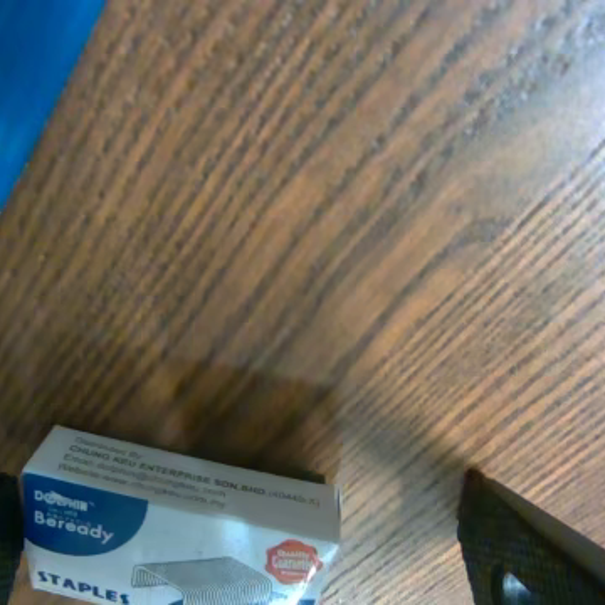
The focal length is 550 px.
To reach the box @ column 165, row 528 from the image centre, should the gripper move towards or away from the image's left edge? towards
If the arm reached for the image centre instead of the box @ column 165, row 528, which way would it be off from the box @ column 165, row 528, left or right? right
